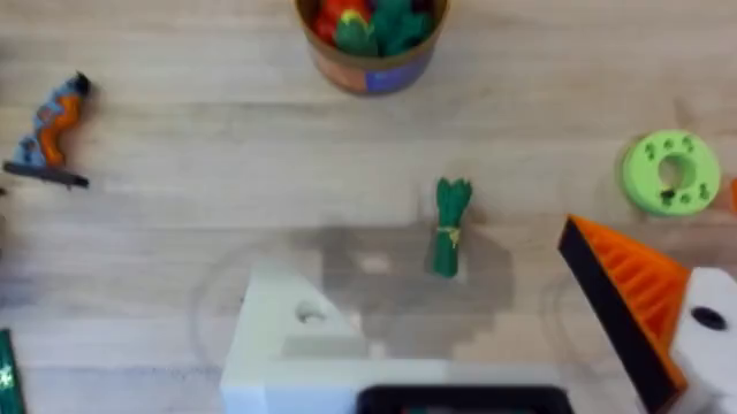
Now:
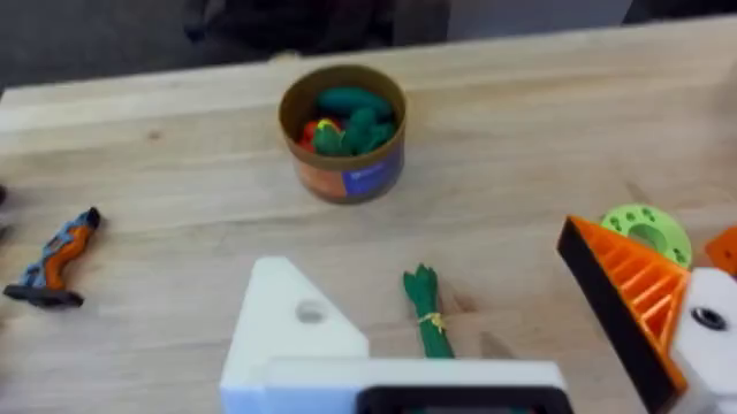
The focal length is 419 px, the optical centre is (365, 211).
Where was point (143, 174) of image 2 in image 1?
[132, 31]
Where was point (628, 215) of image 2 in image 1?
[665, 142]
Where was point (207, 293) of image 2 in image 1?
[216, 182]
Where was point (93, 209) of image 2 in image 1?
[80, 76]
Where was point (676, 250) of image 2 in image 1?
[703, 185]
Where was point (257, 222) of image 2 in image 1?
[266, 107]
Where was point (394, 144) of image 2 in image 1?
[431, 40]
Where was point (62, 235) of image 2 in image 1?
[51, 104]
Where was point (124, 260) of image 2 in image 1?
[124, 137]
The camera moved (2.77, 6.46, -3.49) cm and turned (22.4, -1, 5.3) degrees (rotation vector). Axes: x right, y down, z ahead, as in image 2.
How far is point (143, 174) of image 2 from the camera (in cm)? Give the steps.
In image 1: (132, 31)
Lens distortion: small
Without the rotation = (132, 31) rotated by (-22.4, 1, -5.3) degrees = (151, 225)
Shift in y = 225 - 174 = 51 px
Pixels from centre = 225 - 211 = 14 px
Depth = (focal length · move down - pixels from centre · move ahead) / shift = (419 · 6.46 - 14 · (-3.49)) / 51 = (2706.74 - (-48.86)) / 51 = 2755.6 / 51 = 54.0 cm
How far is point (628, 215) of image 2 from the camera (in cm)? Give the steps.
In image 1: (665, 142)
Lens distortion: small
Without the rotation = (665, 142) rotated by (-22.4, 1, -5.3) degrees = (676, 279)
Shift in y = 279 - 215 = 64 px
Pixels from centre = 279 - 211 = 68 px
Depth = (focal length · move down - pixels from centre · move ahead) / shift = (419 · 6.46 - 68 · (-3.49)) / 64 = (2706.74 - (-237.32)) / 64 = 2944.06 / 64 = 46.0 cm
